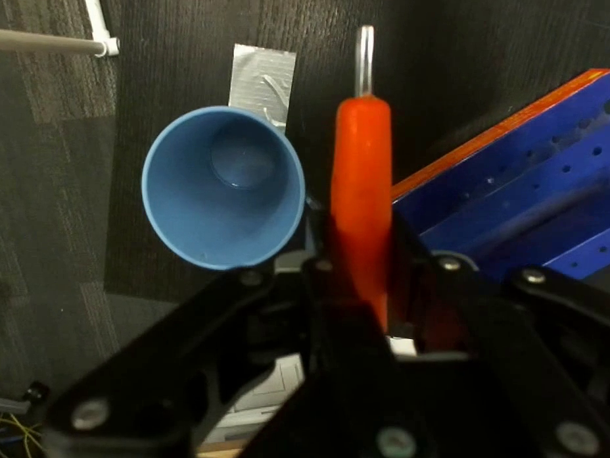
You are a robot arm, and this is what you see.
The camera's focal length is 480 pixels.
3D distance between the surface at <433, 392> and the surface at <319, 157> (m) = 0.27
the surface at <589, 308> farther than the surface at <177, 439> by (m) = 0.03
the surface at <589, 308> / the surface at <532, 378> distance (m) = 0.04
